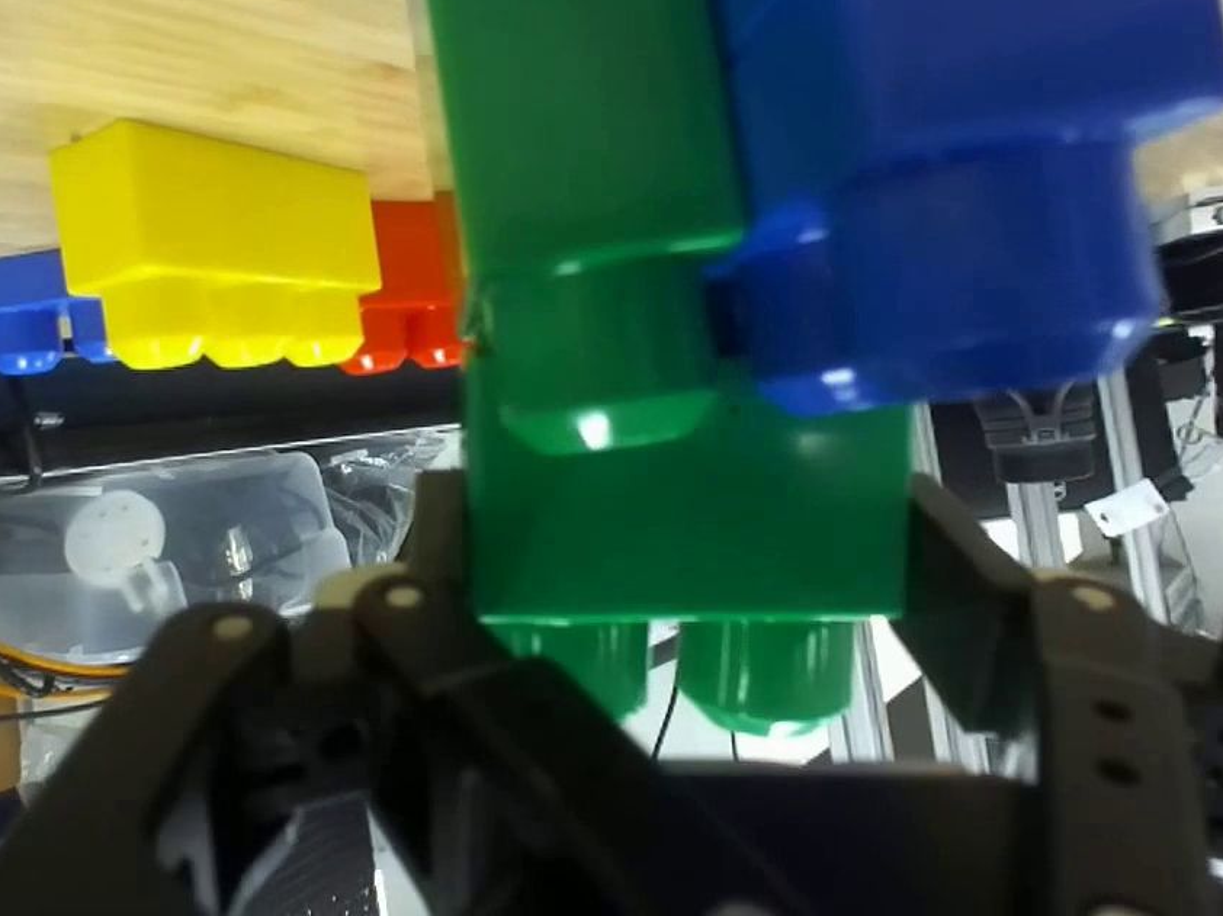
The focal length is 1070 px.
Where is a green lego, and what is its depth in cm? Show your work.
Pixel: (565, 6)
Edges: (460, 204), (735, 168)
Size in the image = √((735 - 460)² + (204 - 168)²) = 277 px
Actual size ≈ 3.2 cm
Depth = focal length × actual size / size in the image = 1070 × 3.2 / 277 = 12.4 cm
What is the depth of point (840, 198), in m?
0.11
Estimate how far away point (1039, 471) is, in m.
0.84
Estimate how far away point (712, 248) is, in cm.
12.4
